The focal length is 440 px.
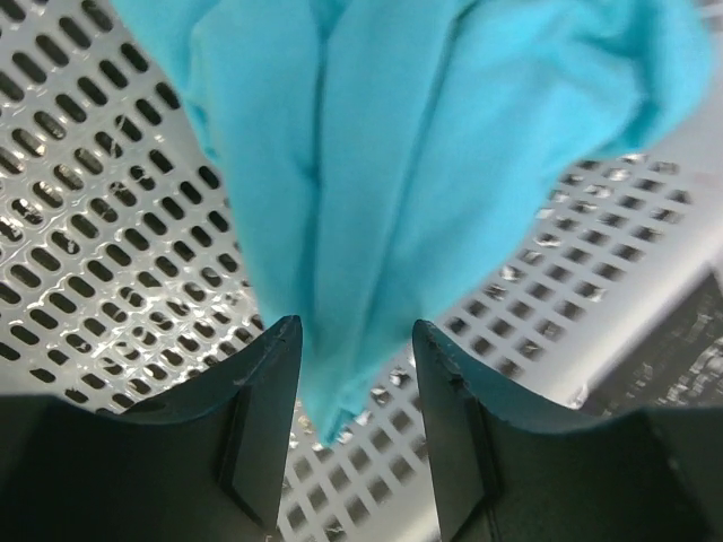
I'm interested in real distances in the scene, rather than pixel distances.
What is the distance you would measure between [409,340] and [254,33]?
0.374 ft

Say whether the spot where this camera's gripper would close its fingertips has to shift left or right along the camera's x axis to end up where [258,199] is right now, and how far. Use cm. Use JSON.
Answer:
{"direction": "left", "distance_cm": 3.3}

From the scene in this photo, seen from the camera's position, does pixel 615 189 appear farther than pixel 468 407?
Yes

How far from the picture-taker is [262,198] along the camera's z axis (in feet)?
0.485

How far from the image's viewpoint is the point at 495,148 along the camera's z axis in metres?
0.147

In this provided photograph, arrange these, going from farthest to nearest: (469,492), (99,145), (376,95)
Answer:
(99,145) → (376,95) → (469,492)

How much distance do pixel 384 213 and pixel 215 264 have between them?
0.288ft

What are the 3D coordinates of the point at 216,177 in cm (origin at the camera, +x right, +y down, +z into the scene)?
(-6.1, -4.0, 18.1)

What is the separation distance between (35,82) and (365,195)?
0.120 meters

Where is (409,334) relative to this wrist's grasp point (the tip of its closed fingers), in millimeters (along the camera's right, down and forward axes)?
(18, 2, 7)

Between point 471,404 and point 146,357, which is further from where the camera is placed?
point 146,357

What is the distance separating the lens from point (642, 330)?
15.7 centimetres

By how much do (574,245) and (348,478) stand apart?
12.6 centimetres

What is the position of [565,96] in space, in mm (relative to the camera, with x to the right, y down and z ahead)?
(69, -61, 148)

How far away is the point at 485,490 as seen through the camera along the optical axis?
6.8cm

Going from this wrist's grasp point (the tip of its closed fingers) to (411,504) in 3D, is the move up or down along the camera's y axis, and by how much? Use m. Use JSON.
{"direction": "down", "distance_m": 0.059}

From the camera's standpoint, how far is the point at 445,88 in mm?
143

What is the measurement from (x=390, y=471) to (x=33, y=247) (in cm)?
15.7

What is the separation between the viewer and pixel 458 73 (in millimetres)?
142

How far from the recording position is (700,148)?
0.554 ft

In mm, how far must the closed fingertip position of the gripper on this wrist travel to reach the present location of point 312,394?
30

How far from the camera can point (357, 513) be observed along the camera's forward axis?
15.4 centimetres

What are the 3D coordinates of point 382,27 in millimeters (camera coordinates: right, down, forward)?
(6, -78, 138)

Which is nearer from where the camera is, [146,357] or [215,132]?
[215,132]

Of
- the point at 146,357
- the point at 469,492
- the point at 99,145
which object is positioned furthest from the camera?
the point at 146,357

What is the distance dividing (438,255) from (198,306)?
0.361 ft

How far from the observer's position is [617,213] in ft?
0.573
